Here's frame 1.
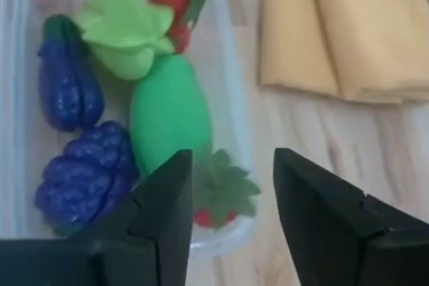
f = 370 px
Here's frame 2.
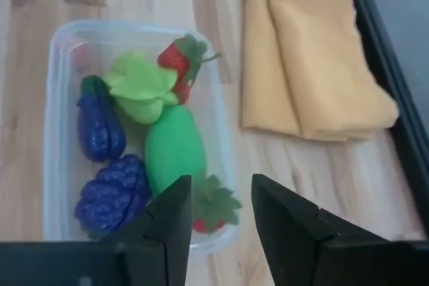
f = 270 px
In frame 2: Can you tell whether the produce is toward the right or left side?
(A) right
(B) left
B
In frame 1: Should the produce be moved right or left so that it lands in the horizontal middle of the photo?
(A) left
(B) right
B
